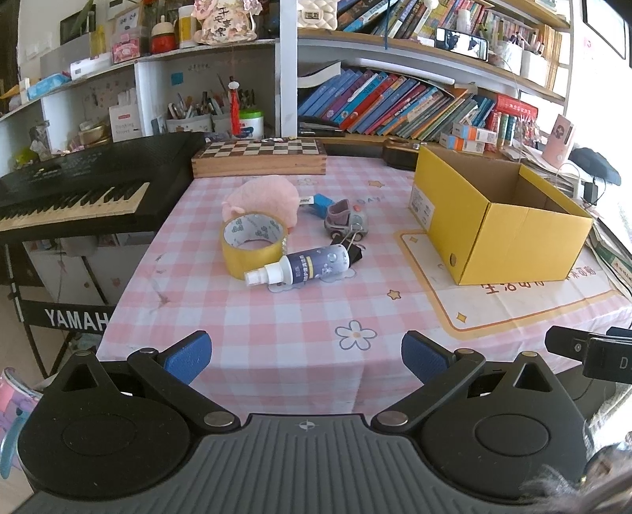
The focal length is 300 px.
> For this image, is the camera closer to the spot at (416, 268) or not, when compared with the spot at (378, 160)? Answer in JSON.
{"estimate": true}
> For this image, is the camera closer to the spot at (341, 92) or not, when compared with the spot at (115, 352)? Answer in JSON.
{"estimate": false}
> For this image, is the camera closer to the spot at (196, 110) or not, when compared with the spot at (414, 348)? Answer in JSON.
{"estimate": false}
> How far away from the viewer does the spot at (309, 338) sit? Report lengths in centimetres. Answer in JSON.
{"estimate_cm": 26.7}
